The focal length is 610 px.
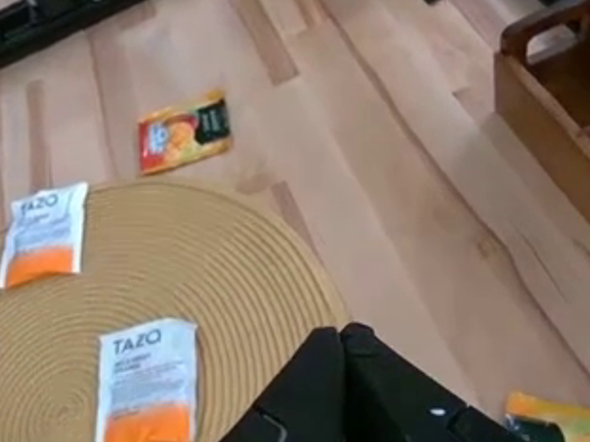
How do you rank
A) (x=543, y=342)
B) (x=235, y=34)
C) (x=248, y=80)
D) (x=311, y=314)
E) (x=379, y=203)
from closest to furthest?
(x=543, y=342), (x=311, y=314), (x=379, y=203), (x=248, y=80), (x=235, y=34)

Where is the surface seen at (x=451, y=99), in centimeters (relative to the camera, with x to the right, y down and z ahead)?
(10.9, -8.5, 43.5)

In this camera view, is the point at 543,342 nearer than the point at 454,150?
Yes

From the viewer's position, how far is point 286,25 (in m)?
0.536

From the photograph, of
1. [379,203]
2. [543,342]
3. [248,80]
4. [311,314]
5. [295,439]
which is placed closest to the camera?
[295,439]

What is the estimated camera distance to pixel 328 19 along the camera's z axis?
0.523 m

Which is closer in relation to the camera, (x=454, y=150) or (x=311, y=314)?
(x=311, y=314)

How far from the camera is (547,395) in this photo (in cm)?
30.2

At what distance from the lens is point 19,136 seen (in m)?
0.550

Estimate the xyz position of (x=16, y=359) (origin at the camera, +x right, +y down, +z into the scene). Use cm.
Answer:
(-18.6, 9.3, 40.4)

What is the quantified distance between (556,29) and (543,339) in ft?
0.660

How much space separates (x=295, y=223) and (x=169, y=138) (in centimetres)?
14.2

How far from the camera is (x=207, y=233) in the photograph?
0.423m

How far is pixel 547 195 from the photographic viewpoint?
370mm

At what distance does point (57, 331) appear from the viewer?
408 mm

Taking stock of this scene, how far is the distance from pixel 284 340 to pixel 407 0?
30.7cm

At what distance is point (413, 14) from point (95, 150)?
27.9 cm

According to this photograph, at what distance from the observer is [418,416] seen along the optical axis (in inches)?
2.81

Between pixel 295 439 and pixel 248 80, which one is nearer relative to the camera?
pixel 295 439

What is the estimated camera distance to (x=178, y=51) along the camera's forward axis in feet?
1.831

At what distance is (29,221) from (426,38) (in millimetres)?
335

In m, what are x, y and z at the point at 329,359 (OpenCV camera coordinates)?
(0.005, 0.020, 0.089)

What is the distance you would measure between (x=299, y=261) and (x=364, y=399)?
30.5 cm
